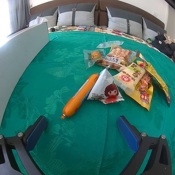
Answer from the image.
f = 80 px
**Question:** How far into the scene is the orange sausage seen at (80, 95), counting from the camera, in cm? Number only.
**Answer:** 12.0

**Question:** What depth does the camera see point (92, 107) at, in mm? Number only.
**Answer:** 122

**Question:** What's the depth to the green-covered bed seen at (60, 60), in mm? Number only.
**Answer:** 199

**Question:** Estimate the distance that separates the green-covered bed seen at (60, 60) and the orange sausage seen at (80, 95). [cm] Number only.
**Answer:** 12.8

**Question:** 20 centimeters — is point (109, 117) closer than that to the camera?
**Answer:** yep

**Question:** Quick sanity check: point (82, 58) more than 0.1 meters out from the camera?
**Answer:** yep

